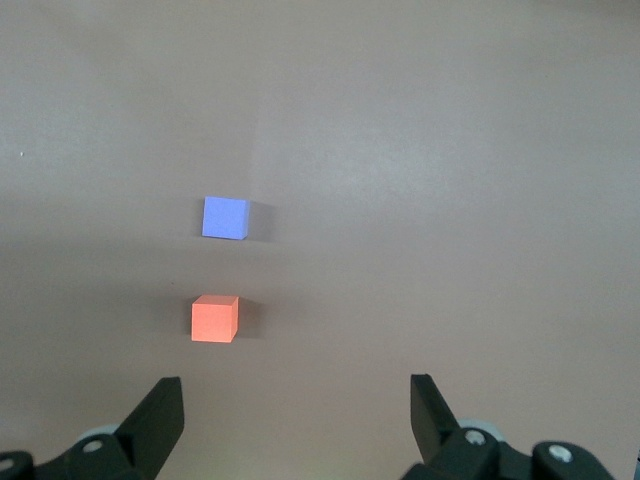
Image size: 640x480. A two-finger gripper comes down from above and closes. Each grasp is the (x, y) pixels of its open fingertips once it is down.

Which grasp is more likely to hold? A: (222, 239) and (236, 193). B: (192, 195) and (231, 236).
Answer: A

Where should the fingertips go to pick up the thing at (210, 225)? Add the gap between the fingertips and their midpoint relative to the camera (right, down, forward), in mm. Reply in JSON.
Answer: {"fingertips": [[202, 214], [255, 220]], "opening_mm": 84, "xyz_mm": [-148, -39, 614]}

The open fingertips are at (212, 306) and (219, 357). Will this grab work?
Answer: No

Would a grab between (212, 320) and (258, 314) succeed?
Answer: No

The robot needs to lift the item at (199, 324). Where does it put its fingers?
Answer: [[231, 343], [233, 291]]

